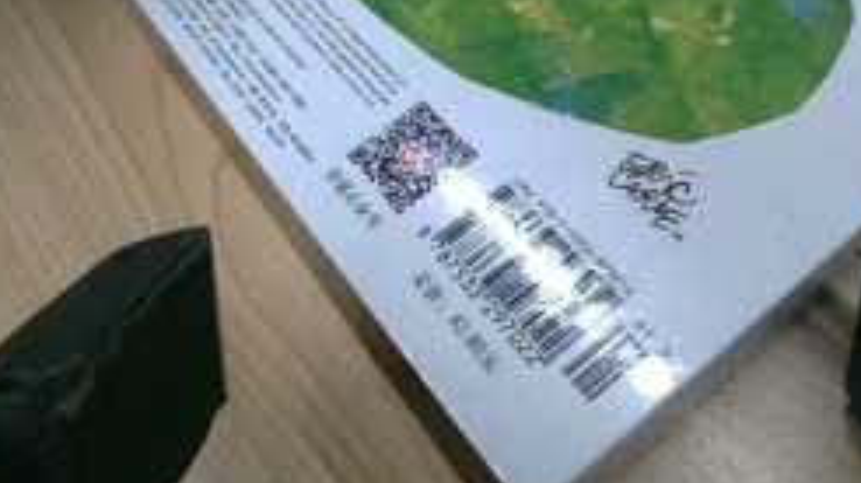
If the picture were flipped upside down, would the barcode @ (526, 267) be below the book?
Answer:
no
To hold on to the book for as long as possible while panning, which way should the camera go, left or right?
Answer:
right
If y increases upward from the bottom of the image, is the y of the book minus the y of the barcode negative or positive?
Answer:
positive
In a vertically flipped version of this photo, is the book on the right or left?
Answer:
right
